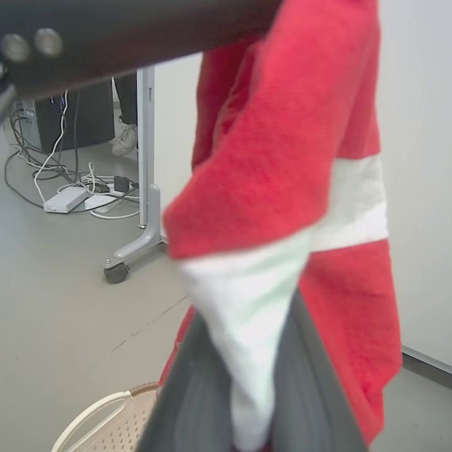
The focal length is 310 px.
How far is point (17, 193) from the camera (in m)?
1.248
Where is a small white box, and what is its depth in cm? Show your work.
Position in the image: (60, 204)
Opposite edges: (48, 212), (84, 188)
Span in the image = √((84 - 48)² + (212 - 188)²) = 43 px
Physical span ≈ 17.5 cm
Depth = focal length × physical span / span in the image = 310 × 17.5 / 43 = 126.2 cm
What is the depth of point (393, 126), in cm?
55.4
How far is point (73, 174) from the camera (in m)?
1.432
